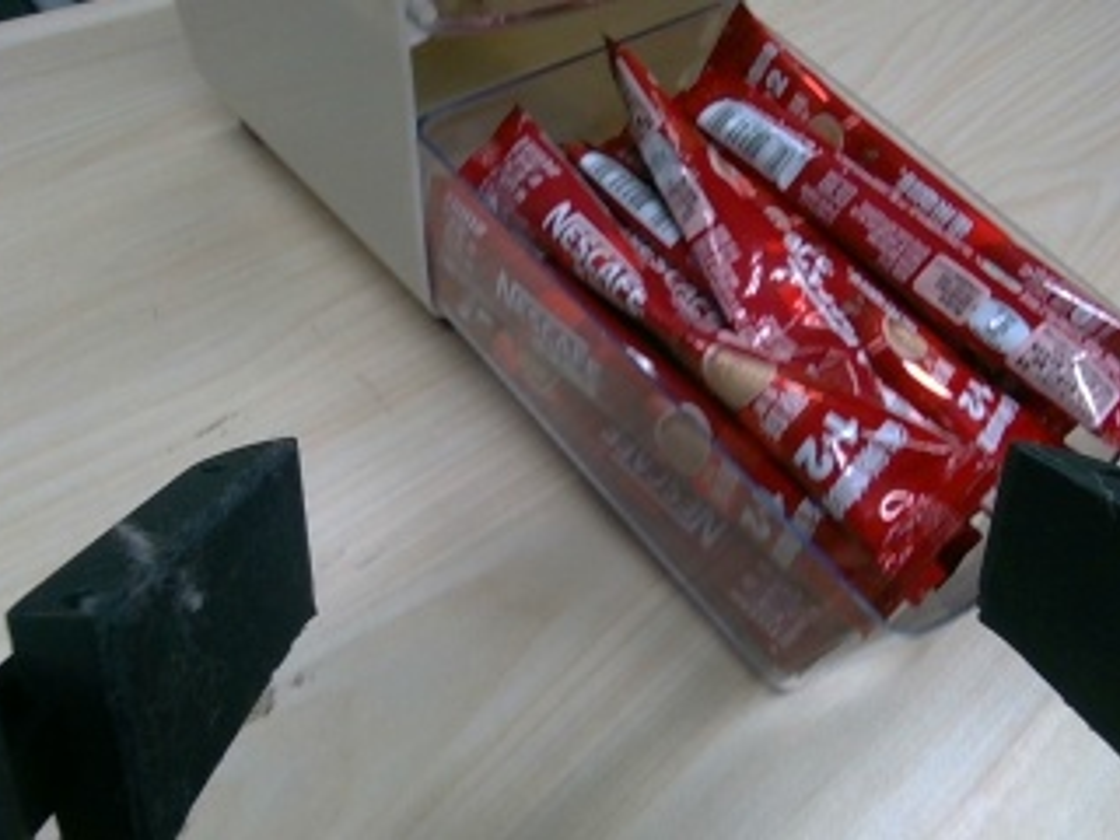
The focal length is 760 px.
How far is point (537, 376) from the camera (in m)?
0.203
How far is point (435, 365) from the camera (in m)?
0.244
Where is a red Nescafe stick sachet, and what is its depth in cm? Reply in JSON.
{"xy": [1023, 341], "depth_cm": 18.5}
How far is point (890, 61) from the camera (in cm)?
38.6
